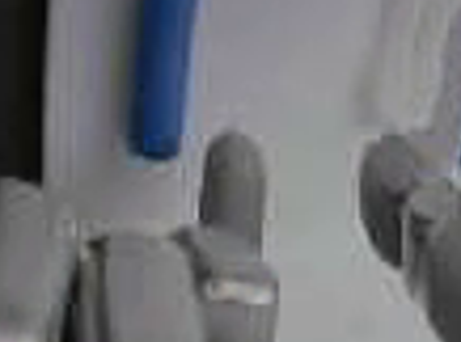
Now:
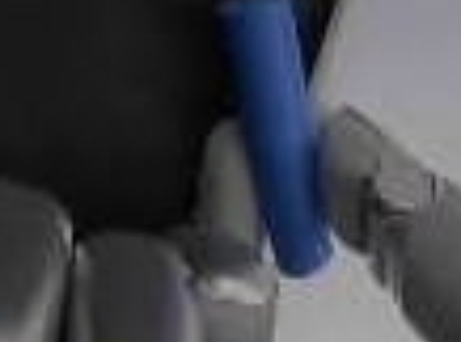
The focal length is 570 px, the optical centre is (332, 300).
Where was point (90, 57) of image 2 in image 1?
out of view
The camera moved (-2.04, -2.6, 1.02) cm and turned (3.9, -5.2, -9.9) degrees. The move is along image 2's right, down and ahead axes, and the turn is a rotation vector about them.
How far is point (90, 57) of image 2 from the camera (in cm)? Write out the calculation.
Match in image 1: out of view, so can't triangulate
Depth by eye: about 10.8 cm
